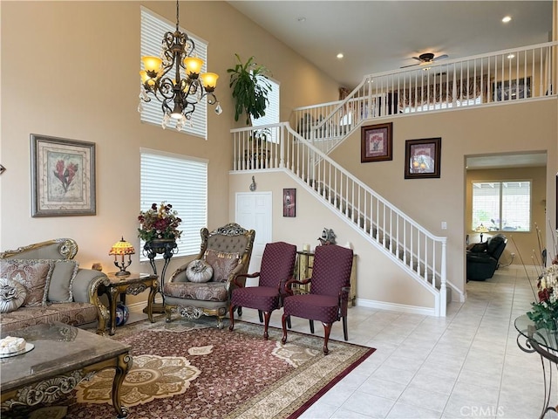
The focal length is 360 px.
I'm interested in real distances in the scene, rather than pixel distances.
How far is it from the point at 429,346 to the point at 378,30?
705 centimetres

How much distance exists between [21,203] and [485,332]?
19.0ft

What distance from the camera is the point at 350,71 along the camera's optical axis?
35.6ft

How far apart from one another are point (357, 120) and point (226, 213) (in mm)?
3335

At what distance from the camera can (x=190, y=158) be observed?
639 centimetres

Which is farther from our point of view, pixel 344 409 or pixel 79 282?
pixel 79 282

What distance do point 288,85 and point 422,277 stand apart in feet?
19.6

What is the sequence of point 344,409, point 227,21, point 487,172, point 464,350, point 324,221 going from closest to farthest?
point 344,409
point 464,350
point 324,221
point 227,21
point 487,172

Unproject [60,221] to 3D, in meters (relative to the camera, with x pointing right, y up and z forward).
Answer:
(-2.74, -0.15, 4.52)

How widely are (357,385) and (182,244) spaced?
161 inches

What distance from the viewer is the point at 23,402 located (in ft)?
6.86

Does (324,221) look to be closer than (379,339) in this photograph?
No

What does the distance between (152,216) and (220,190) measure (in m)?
2.04

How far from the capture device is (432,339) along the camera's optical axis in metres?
4.25

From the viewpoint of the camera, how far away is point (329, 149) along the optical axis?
7.72m

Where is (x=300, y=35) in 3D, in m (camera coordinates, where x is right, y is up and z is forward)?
(0.51, 4.17, 8.62)

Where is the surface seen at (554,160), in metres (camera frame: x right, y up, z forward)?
(4.29, 0.77, 5.59)

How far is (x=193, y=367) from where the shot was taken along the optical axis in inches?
135

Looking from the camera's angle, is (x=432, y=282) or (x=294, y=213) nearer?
(x=432, y=282)

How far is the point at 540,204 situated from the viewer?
10.2m

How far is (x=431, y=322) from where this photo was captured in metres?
4.92

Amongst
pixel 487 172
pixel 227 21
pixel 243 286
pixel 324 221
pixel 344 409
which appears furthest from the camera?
pixel 487 172

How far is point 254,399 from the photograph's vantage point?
2.83 m
